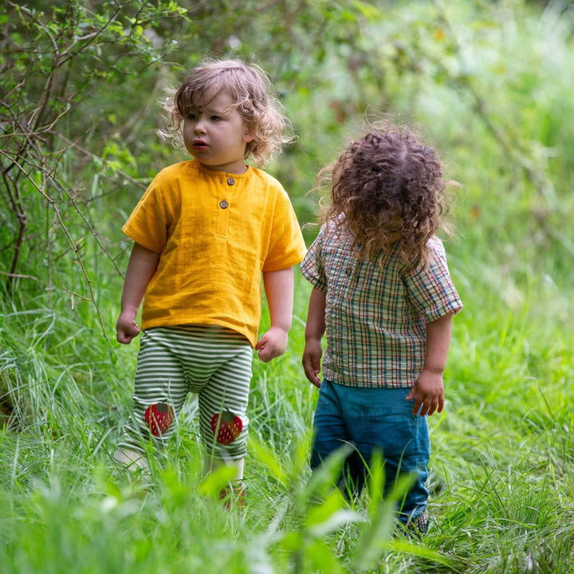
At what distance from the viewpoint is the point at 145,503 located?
3.40 m

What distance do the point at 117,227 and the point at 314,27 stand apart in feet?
10.3

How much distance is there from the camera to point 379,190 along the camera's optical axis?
429 cm

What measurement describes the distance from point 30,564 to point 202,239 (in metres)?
1.88

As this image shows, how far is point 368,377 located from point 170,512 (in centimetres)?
134

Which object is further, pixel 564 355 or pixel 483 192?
pixel 483 192

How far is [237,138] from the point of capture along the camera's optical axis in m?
4.50

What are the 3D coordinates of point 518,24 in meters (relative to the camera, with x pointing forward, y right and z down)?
(16.08, 2.49, -2.82)

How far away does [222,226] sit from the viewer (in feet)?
14.7

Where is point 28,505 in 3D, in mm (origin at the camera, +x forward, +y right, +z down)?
(3398, -588, 496)

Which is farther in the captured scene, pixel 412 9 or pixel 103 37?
pixel 412 9

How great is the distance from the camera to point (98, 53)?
5652 millimetres

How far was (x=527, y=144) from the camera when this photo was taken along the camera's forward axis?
11.3 metres

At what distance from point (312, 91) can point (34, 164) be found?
655 cm

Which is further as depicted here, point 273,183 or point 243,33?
point 243,33

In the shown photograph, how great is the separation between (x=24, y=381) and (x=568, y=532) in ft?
6.62

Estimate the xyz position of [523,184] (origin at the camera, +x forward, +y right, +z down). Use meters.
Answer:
(11.55, 1.83, -0.79)

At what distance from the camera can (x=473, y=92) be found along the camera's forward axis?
10.7 m

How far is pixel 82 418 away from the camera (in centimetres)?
501

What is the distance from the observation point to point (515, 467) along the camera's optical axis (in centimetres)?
528

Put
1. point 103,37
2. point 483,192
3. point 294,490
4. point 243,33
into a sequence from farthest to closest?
1. point 483,192
2. point 243,33
3. point 103,37
4. point 294,490

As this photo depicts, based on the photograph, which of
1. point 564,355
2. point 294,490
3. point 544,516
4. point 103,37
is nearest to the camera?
point 294,490

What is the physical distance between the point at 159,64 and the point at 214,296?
6.61 feet
